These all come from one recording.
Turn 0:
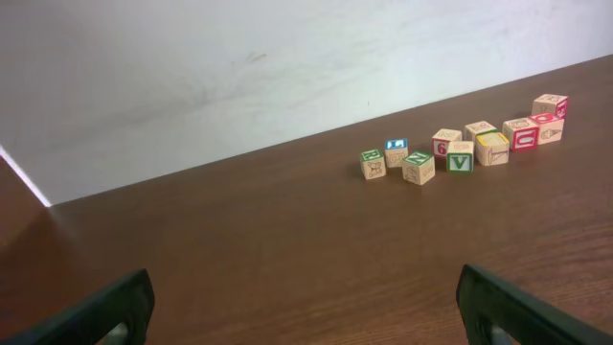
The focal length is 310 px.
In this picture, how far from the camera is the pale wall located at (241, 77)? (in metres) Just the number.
0.56
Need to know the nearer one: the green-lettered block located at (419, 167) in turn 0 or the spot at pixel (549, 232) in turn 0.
spot at pixel (549, 232) in turn 0
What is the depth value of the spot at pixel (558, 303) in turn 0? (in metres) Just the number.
0.24
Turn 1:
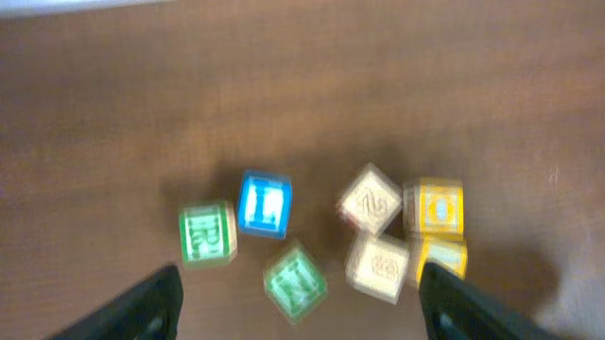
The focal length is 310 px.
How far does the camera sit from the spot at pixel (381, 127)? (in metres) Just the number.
0.24
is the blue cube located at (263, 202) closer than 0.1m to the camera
No
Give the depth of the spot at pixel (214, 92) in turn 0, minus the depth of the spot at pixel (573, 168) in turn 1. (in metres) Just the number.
0.32
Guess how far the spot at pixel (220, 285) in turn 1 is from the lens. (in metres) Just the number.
0.22
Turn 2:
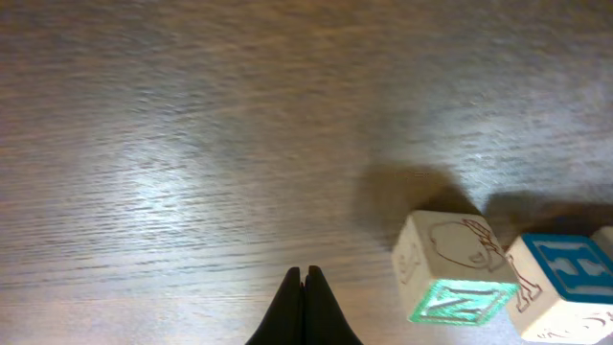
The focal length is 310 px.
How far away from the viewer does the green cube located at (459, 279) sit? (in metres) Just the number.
0.10
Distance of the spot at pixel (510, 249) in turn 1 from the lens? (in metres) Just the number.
0.24
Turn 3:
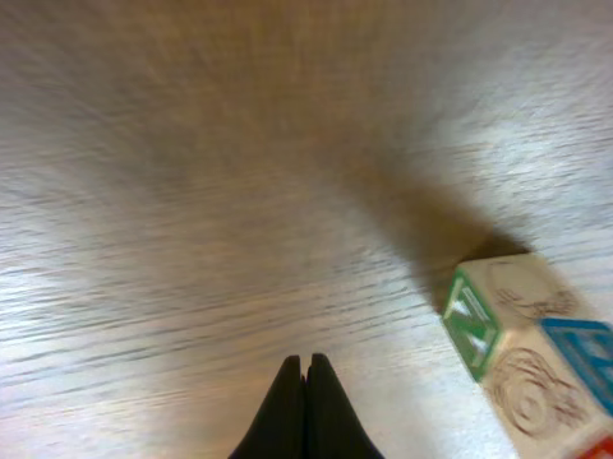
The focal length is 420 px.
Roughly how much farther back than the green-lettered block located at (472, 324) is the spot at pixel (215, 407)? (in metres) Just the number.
0.03
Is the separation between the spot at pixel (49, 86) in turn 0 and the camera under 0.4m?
No
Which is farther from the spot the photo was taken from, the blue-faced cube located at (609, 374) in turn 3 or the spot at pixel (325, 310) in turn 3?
spot at pixel (325, 310) in turn 3
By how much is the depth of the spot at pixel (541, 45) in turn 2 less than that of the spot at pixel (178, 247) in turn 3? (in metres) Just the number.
0.03
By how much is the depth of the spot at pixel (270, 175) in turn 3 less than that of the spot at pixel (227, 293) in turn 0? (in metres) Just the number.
0.23
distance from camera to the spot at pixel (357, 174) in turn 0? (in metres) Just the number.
0.46
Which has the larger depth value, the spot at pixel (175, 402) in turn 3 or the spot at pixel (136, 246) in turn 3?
spot at pixel (175, 402) in turn 3
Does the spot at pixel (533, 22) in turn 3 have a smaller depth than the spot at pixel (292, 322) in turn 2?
No
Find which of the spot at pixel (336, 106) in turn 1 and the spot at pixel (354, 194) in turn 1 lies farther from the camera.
spot at pixel (336, 106) in turn 1
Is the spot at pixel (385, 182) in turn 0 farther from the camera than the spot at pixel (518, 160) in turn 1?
Yes
